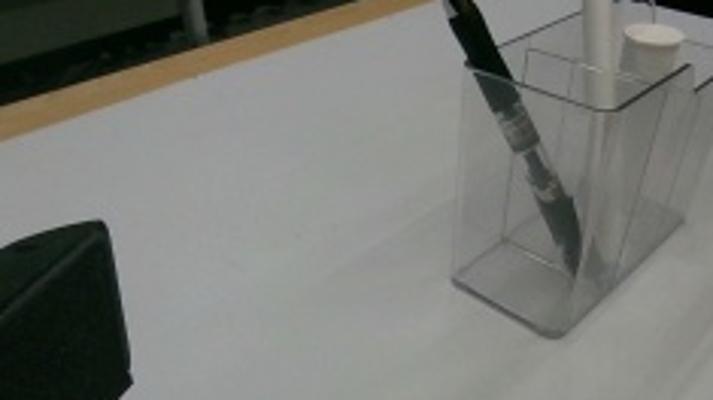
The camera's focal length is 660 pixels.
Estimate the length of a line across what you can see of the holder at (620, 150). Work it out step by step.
Physical span ≈ 10.8 cm
Opposite edges: (518, 320), (601, 70)
Apparent span = sqrt((601 - 518)^2 + (320 - 70)^2) = 263 px
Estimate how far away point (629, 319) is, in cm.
28.3
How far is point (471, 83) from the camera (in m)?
0.239
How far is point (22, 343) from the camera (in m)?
0.063
